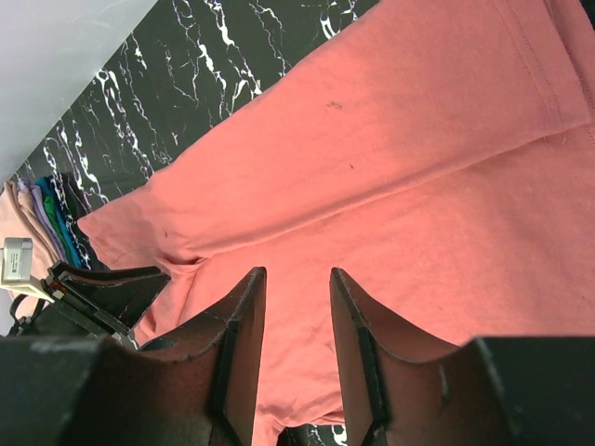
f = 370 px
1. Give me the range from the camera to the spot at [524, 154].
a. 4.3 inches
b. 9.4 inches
b
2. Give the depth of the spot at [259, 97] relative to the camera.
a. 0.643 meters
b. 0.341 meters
b
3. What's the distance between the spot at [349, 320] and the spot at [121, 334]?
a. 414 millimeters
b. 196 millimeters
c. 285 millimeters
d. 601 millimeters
a
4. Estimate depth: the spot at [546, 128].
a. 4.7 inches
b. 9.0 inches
b
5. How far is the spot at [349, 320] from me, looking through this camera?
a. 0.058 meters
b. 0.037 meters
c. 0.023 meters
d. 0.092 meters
d
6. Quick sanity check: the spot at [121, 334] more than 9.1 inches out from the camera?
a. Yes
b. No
a
